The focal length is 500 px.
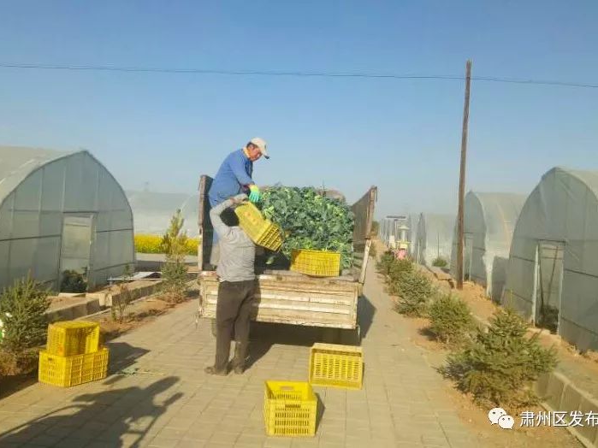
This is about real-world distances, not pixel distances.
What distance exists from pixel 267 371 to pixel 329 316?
1.23 metres

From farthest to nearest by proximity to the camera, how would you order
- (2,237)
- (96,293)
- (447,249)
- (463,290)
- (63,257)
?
(447,249) > (463,290) > (63,257) > (96,293) > (2,237)

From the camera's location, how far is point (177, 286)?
1322cm

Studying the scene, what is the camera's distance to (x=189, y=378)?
665 centimetres

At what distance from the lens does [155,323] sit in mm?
10388

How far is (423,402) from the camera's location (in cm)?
639

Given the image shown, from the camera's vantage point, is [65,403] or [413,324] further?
[413,324]

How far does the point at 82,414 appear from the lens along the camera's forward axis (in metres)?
5.18

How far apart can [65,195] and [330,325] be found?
9564 mm

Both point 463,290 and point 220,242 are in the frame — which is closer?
point 220,242

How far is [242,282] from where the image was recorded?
6.68m

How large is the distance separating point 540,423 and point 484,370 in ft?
2.63

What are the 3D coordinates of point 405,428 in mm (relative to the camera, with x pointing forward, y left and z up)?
(5452, -1161, -2226)

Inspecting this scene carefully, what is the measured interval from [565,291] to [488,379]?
18.5 feet

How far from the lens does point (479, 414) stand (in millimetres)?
6044

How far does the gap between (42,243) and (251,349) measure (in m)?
6.93

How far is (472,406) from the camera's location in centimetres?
628

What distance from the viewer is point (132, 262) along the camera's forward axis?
680 inches

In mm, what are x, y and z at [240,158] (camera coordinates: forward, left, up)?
(6925, 805, 904)

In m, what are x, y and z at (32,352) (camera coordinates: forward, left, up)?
(6.30, 3.37, -1.62)

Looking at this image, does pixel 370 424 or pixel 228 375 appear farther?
pixel 228 375

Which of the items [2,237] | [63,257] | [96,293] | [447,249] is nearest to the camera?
[2,237]

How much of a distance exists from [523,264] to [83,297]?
38.0ft
